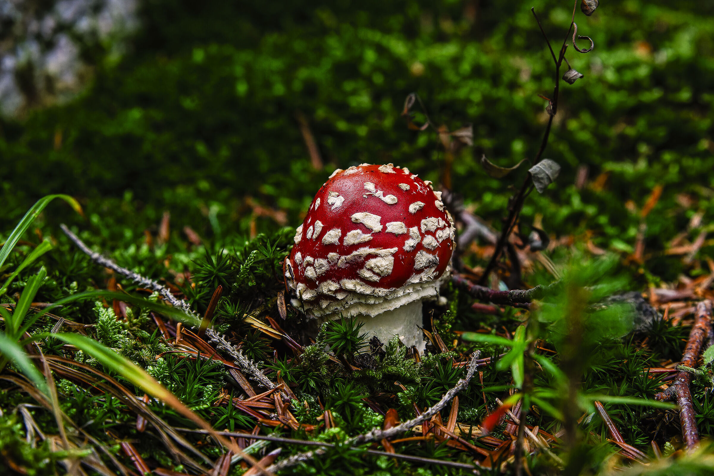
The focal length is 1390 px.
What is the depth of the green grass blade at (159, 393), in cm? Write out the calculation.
Endpoints: (57, 333), (239, 450)
Real size ≈ 5.6 cm
Size in the image = √((239 − 57)² + (450 − 333)²) = 216 px
Depth = focal length × real size ÷ size in the image = 1390 × 5.6 ÷ 216 = 36.0 cm
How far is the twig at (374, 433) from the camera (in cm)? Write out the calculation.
Endpoints: (269, 471), (481, 352)
Real size ≈ 7.4 cm
Size in the image = √((481 − 269)² + (471 − 352)²) = 243 px
Depth = focal length × real size ÷ size in the image = 1390 × 7.4 ÷ 243 = 42.3 cm
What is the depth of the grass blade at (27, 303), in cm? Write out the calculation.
Endpoints: (42, 267), (12, 338)
Real size ≈ 2.6 cm
Size in the image = √((42 − 12)² + (338 − 267)²) = 77 px
Depth = focal length × real size ÷ size in the image = 1390 × 2.6 ÷ 77 = 46.9 cm
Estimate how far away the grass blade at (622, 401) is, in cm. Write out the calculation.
Endpoints: (581, 396), (675, 405)
Real size ≈ 2.7 cm
Size in the image = √((675 − 581)² + (405 − 396)²) = 94 px
Depth = focal length × real size ÷ size in the image = 1390 × 2.7 ÷ 94 = 39.9 cm
